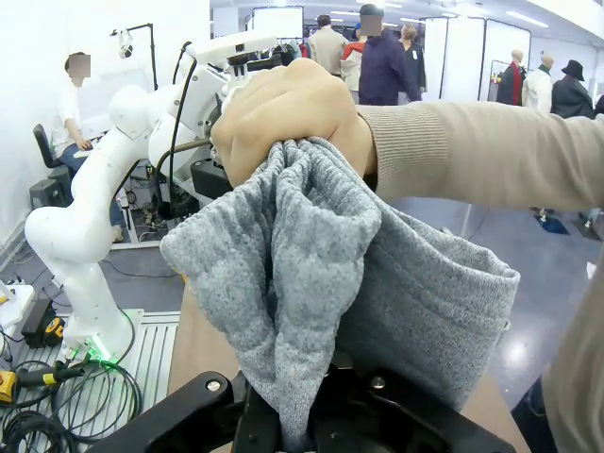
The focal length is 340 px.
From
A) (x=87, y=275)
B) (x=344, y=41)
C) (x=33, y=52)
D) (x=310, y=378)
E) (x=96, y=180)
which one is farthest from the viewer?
(x=344, y=41)

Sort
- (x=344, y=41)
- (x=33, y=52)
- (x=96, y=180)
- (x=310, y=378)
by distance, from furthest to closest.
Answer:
(x=344, y=41) > (x=33, y=52) > (x=96, y=180) > (x=310, y=378)

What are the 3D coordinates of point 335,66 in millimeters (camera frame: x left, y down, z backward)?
(-399, -2102, -3869)

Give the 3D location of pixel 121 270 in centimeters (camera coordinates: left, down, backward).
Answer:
(132.8, 24.6, -225.7)

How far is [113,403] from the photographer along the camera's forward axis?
2.078 feet

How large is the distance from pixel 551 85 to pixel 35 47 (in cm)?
540.1

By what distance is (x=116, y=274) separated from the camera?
7.281 feet

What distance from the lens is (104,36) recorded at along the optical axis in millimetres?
2903

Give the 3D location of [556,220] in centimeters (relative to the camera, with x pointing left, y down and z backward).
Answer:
(-261.5, -16.9, -285.8)

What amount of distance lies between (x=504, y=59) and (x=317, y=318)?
5.88 m

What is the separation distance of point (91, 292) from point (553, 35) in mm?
6343

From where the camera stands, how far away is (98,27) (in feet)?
9.27

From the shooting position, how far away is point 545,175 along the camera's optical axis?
284 millimetres

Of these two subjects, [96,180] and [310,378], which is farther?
[96,180]

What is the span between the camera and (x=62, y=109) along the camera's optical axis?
2.18m

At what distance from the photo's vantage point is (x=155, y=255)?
2424 mm

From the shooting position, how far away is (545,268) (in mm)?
2228

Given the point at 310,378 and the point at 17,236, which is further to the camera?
the point at 17,236

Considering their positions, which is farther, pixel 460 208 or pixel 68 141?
pixel 460 208

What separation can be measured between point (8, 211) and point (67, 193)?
0.68m

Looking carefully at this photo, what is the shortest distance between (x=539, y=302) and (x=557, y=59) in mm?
4451

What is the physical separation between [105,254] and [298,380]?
687 mm

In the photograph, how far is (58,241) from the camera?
56.1 centimetres
